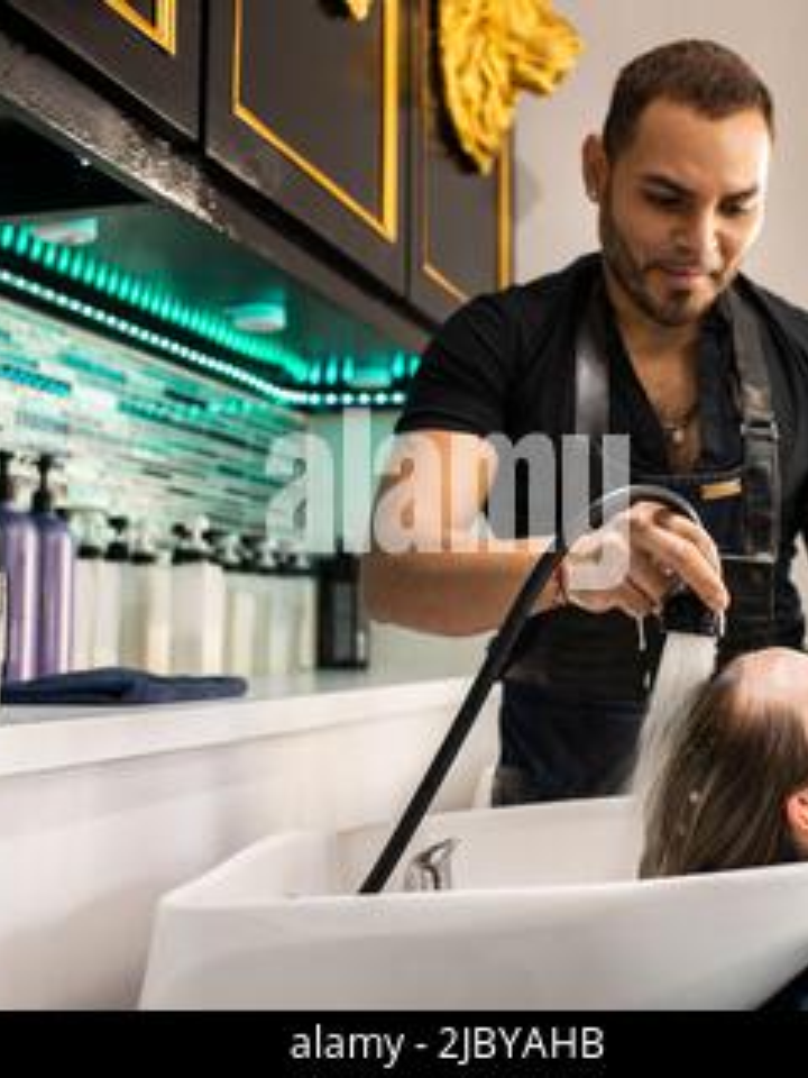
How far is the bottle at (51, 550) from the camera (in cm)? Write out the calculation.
Opposite edges: (49, 454), (59, 675)
Actual span ~ 27.7 cm
Apparent span = sqrt((59 - 49)**2 + (675 - 454)**2) = 221 px
Focal length ~ 1240 px
Distance from the camera = focal length * actual span / apparent span = 1240 * 27.7 / 221 = 155.4 cm
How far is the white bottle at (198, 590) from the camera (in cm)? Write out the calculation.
Opposite edges: (197, 530), (197, 675)
Actual span ~ 22.2 cm
Apparent span = 675 - 530 = 145 px
Distance from the camera = focal length * actual span / apparent span = 1240 * 22.2 / 145 = 189.8 cm
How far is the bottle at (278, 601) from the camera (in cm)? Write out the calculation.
Opposite edges: (277, 549), (279, 676)
Actual span ~ 23.3 cm
Apparent span = sqrt((279 - 277)**2 + (676 - 549)**2) = 127 px
Distance from the camera = focal length * actual span / apparent span = 1240 * 23.3 / 127 = 227.5 cm
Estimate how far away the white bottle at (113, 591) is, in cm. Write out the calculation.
Opposite edges: (117, 515), (106, 667)
Actual span ~ 21.5 cm
Apparent span = sqrt((117 - 106)**2 + (667 - 515)**2) = 152 px
Distance from the camera = focal length * actual span / apparent span = 1240 * 21.5 / 152 = 175.4 cm
